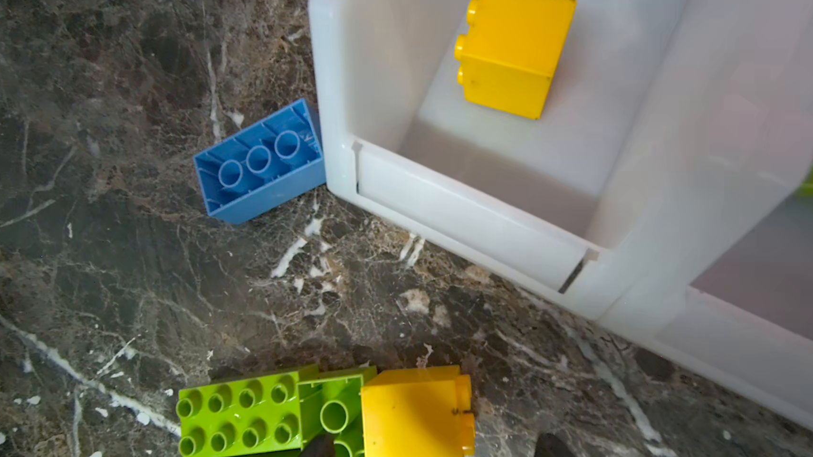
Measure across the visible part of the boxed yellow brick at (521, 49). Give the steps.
Real size ≈ 3.8 cm
Edges: (467, 32), (558, 62)
Apparent size = √((558 − 467)² + (62 − 32)²) = 96 px
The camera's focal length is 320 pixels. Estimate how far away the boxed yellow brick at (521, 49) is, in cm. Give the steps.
Depth = focal length × real size ÷ apparent size = 320 × 3.8 ÷ 96 = 12.7 cm
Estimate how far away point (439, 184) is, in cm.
11.7
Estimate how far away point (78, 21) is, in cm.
21.0
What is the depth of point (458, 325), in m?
0.157
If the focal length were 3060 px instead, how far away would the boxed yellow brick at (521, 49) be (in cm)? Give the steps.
Depth = focal length × real size ÷ apparent size = 3060 × 3.8 ÷ 96 = 121.1 cm
